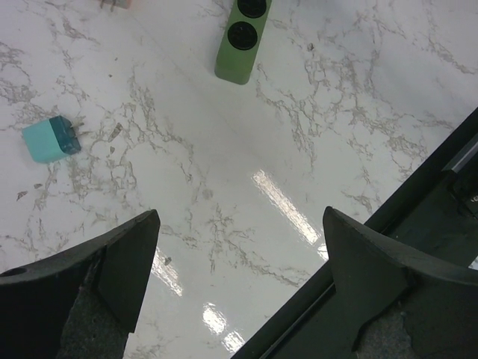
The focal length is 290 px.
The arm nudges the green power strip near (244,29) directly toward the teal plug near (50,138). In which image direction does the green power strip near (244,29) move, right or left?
Left.
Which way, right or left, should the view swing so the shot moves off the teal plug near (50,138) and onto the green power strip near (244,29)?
Right.
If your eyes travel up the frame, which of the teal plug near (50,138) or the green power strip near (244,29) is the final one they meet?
The green power strip.
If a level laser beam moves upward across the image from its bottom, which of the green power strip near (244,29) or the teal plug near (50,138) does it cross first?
The teal plug.
